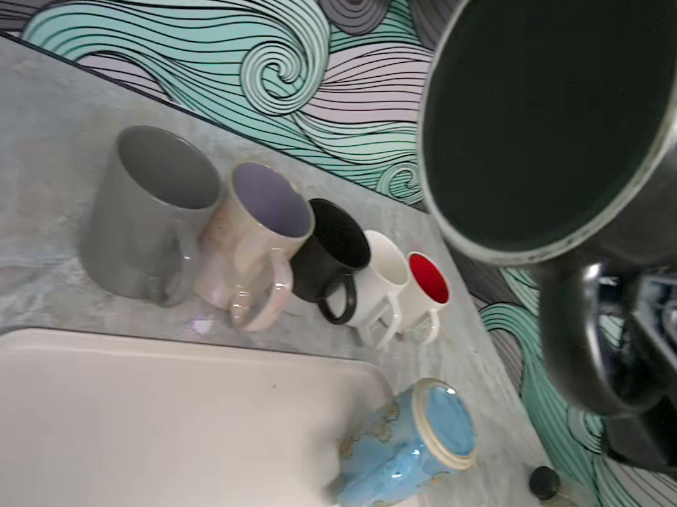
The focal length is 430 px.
**Question:** distance camera the small bottle
Give it in centimeters. Roughly is fine.
**Answer:** 61

**Question:** Guess the length of the blue mug. Give it in centimeters. Roughly is fine.
**Answer:** 14

**Question:** How far into the scene is the blue mug, counting from the camera, in centimeters? Roughly is fine.
**Answer:** 36

